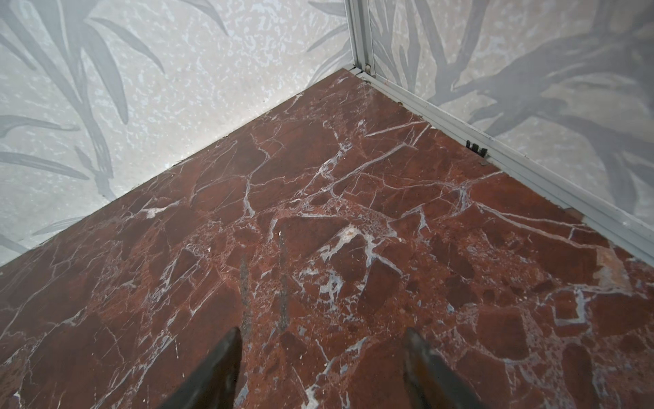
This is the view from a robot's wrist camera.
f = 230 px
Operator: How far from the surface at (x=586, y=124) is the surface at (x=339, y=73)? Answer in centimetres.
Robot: 37.1 centimetres.
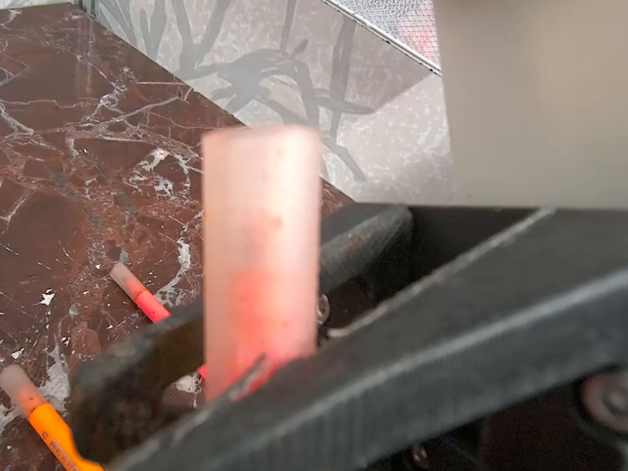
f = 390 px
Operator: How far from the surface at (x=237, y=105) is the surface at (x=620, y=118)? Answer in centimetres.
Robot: 68.0 centimetres.
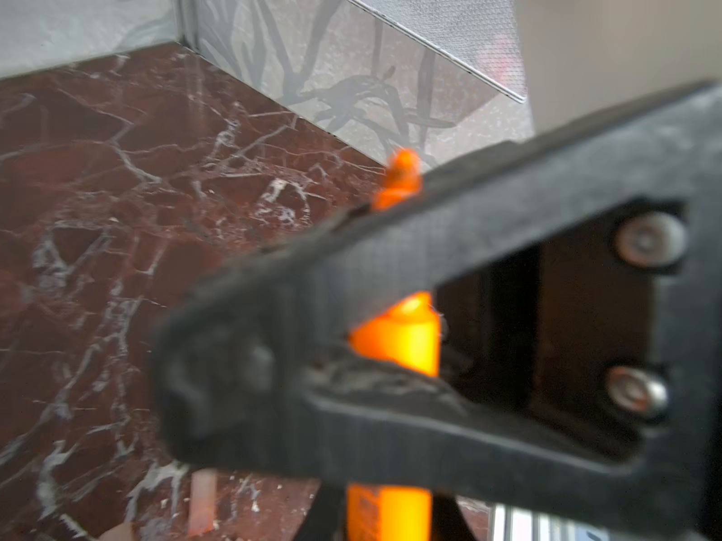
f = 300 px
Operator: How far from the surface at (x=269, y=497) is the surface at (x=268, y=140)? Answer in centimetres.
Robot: 44.4 centimetres.
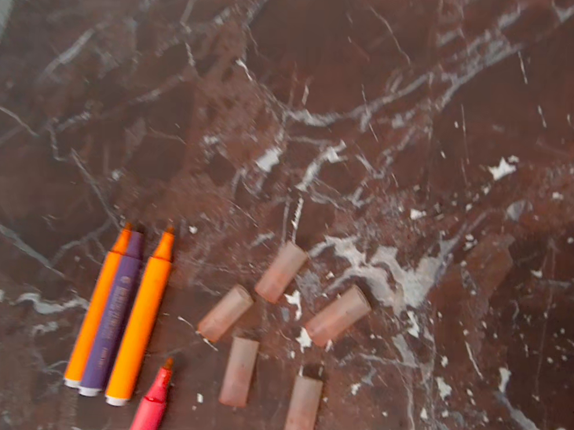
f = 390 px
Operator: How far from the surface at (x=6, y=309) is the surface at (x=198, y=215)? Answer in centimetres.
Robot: 24.5 centimetres.
